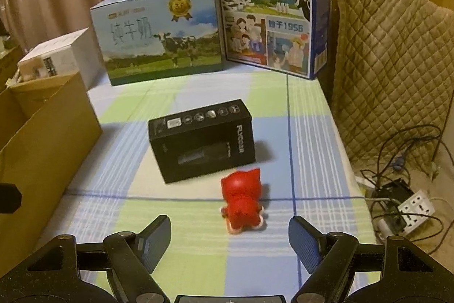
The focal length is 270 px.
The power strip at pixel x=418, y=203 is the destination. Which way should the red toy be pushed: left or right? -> Right.
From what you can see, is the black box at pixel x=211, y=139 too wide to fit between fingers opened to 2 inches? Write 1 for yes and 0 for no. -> 1
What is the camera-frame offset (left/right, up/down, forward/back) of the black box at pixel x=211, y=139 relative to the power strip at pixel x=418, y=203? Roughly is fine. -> 19 inches to the left, 5 inches up, 9 inches back.
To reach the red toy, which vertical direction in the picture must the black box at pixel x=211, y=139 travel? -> Down.
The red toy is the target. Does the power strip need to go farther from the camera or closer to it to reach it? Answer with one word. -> Closer.
